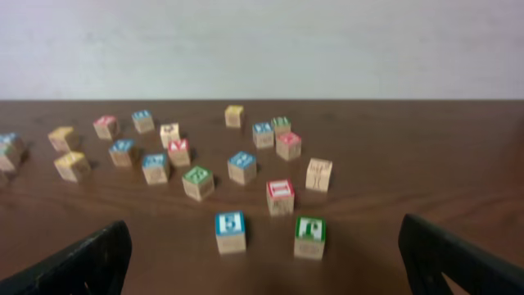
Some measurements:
Operator: Suppose the cube at (309, 232) is dragged straight away from the blue block at (230, 225). Which way does it move in the camera's view, left or right?
Robot: right
Operator: Suppose the frame gets spun around a half turn. Would the cube at (309, 232) then be to the right or left of the blue block at (230, 225)?
Robot: left
